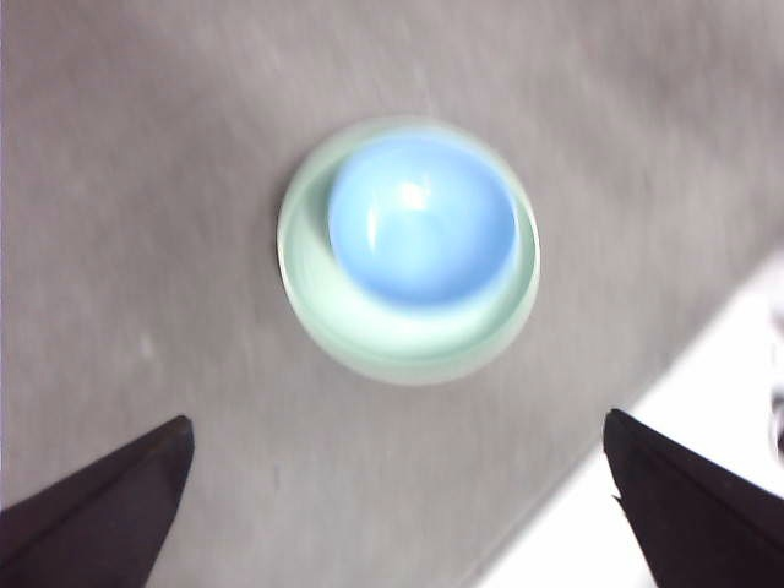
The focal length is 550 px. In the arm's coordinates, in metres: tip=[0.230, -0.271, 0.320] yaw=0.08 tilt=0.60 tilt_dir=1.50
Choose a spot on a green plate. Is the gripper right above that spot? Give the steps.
Green plate: pixel (396, 346)
Where the gripper would land: (364, 426)
Gap right in the picture ≈ 0.024 m
Gap up in the picture ≈ 0.059 m
Picture right, in the arm's axes = (cos(yaw), sin(yaw)) = (cos(0.08), sin(0.08)) = (0.997, 0.080)
Picture up, in the arm's axes = (-sin(yaw), cos(yaw)) = (-0.080, 0.997)
Move = gap right × picture right + gap up × picture up = 0.024 × (0.997, 0.080) + 0.059 × (-0.080, 0.997) = (0.019, 0.061) m
Goal = tip + move = (0.230, -0.271) + (0.019, 0.061) = (0.249, -0.210) m
Length of the move = √(0.019² + 0.061²) = 0.064 m
Lined up (within 0.02 m)? 0.064 ≥ 0.02, so no
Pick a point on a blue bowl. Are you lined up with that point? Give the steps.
Blue bowl: pixel (423, 217)
Where the gripper would land: (364, 426)
Gap right in the picture ≈ 0.046 m
Gap up in the picture ≈ 0.162 m
Picture right, in the arm's axes = (cos(yaw), sin(yaw)) = (cos(0.08), sin(0.08)) = (0.997, 0.080)
Picture up, in the arm's axes = (-sin(yaw), cos(yaw)) = (-0.080, 0.997)
Move = gap right × picture right + gap up × picture up = 0.046 × (0.997, 0.080) + 0.162 × (-0.080, 0.997) = (0.033, 0.165) m
Goal = tip + move = (0.230, -0.271) + (0.033, 0.165) = (0.263, -0.106) m
Length of the move = √(0.033² + 0.165²) = 0.168 m
Lined up (within 0.02 m)? 0.168 ≥ 0.02, so no
